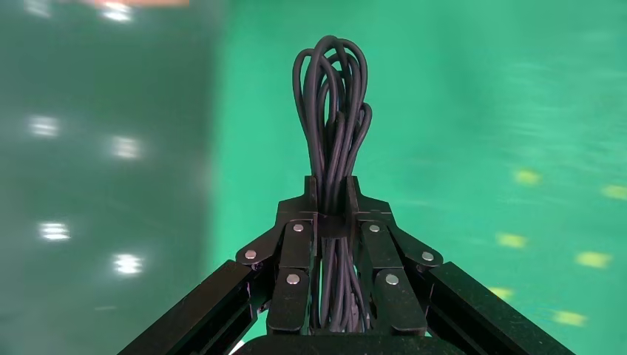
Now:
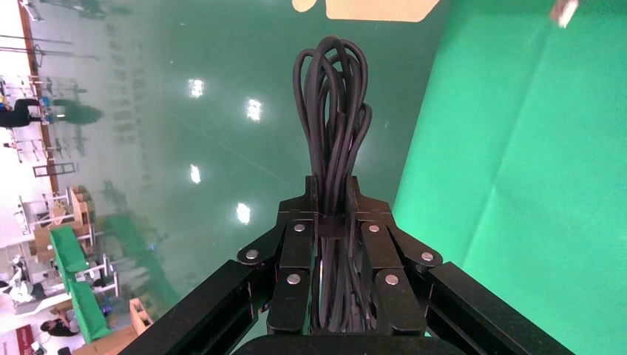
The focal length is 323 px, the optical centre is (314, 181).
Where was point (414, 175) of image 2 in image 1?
[222, 180]
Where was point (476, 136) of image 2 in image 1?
[267, 126]
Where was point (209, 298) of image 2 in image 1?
on the gripper
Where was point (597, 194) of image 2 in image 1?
[376, 165]
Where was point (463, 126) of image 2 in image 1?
[254, 117]
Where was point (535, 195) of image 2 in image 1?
hidden
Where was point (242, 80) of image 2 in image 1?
[20, 101]
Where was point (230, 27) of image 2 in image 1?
out of view
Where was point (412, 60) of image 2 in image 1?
[193, 54]
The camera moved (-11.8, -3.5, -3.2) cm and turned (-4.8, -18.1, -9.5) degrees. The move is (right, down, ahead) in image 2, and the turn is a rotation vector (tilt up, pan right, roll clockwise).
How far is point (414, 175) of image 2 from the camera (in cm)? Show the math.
In image 1: (222, 180)
Lens distortion: small
With the camera's turn undone = (222, 180) rotated by (4.8, 18.1, 9.5) degrees = (329, 147)
Shift in x = 329 - 414 = -85 px
Pixels from centre = 329 - 314 = 15 px
Depth = (focal length · move right - pixels from centre · move ahead) / shift = (323 · (-11.8) - 15 · (-3.2)) / (-85) = (-3811.4 - (-48)) / (-85) = -3763.4 / (-85) = 44.3 cm
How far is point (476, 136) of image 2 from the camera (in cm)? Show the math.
In image 1: (267, 126)
Lens distortion: small
With the camera's turn undone = (267, 126) rotated by (4.8, 18.1, 9.5) degrees = (382, 98)
Shift in x = 382 - 476 = -94 px
Pixels from centre = 382 - 314 = 68 px
Depth = (focal length · move right - pixels from centre · move ahead) / shift = (323 · (-11.8) - 68 · (-3.2)) / (-94) = (-3811.4 - (-217.6)) / (-94) = -3593.8 / (-94) = 38.2 cm
